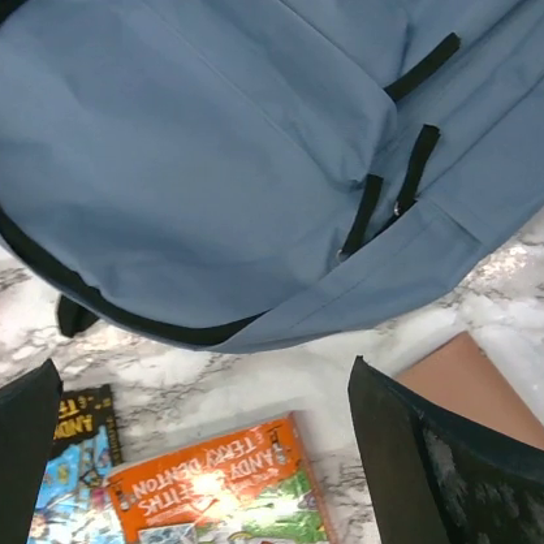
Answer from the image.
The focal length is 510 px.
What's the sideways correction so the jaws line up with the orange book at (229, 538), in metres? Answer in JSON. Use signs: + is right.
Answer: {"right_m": 0.010}
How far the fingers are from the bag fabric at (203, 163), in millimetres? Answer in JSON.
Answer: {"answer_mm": 224}
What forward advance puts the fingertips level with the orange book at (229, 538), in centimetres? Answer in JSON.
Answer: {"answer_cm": 1.8}
